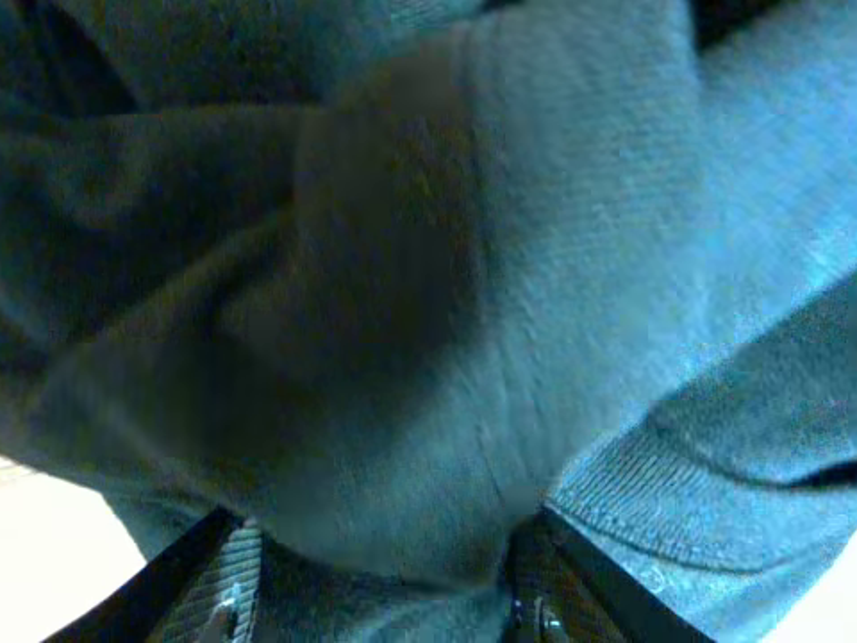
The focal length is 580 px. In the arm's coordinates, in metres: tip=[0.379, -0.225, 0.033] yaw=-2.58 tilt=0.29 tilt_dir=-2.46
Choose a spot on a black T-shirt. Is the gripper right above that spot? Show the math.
Black T-shirt: pixel (409, 322)
Where the gripper would land: (387, 528)
Gap right in the image ≈ 0.003 m
Gap up in the image ≈ 0.036 m
Image right, in the arm's axes = (cos(yaw), sin(yaw)) = (cos(-2.58), sin(-2.58)) = (-0.846, -0.533)
Image up, in the arm's axes = (-sin(yaw), cos(yaw)) = (0.533, -0.846)
Move = gap right × image right + gap up × image up = 0.003 × (-0.846, -0.533) + 0.036 × (0.533, -0.846) = (0.017, -0.032) m
Goal = tip + move = (0.379, -0.225) + (0.017, -0.032) = (0.396, -0.257) m
Length of the move = √(0.017² + (-0.032)²) = 0.036 m
Lined up (within 0.02 m)? 0.036 ≥ 0.02, so no
